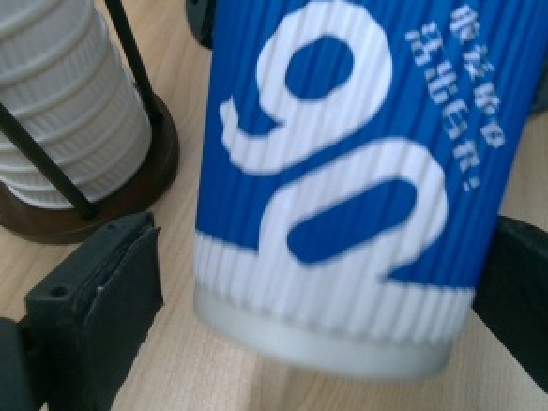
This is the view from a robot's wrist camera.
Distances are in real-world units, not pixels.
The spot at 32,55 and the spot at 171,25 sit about 170 millimeters from each other.
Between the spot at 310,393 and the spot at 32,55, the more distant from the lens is the spot at 310,393.
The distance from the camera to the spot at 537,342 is 74 millimeters.
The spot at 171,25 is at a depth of 287 millimeters.
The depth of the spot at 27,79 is 139 millimeters.
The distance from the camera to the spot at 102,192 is 195 millimeters.
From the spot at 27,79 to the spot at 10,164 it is 47 millimeters.
